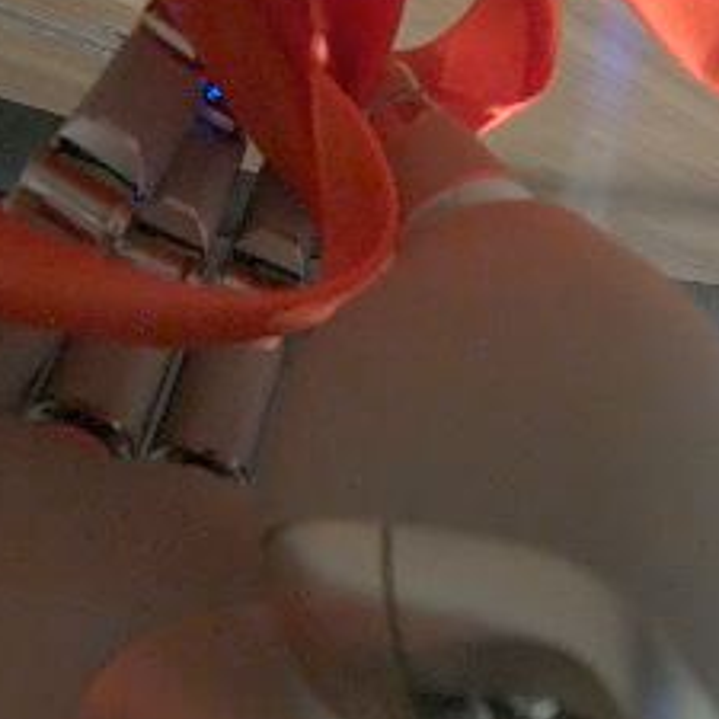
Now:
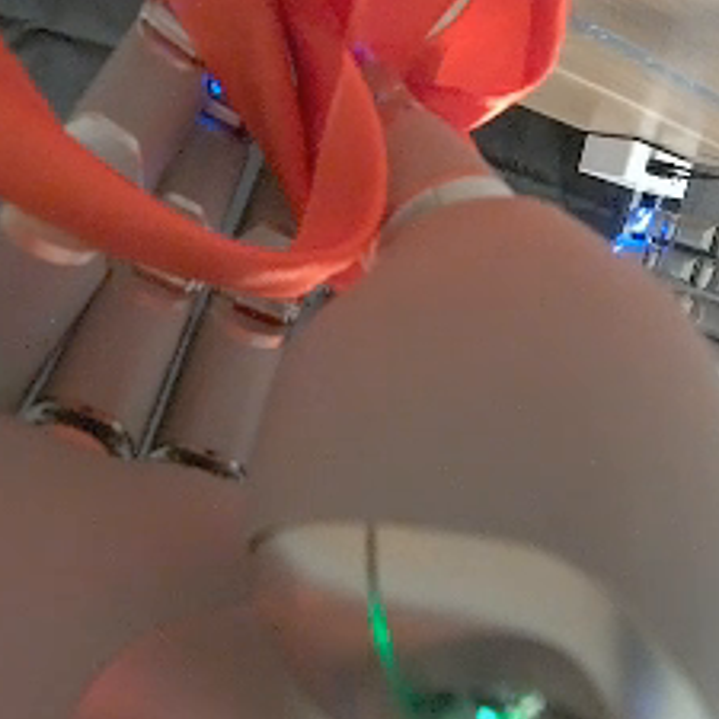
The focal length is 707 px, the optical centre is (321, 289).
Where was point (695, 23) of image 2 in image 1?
[578, 191]
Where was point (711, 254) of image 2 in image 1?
hidden
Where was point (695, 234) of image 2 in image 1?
hidden
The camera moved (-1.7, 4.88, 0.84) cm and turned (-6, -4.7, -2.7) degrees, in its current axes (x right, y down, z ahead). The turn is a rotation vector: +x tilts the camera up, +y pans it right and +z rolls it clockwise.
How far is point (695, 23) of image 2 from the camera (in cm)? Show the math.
Match in image 1: (578, 191)
Lens distortion: small, but non-square pixels can throw off triangulation
Estimated depth ≈ 40.4 cm
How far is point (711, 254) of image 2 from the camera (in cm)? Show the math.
Match in image 1: hidden, so can't triangulate
Estimated depth ≈ 44.5 cm
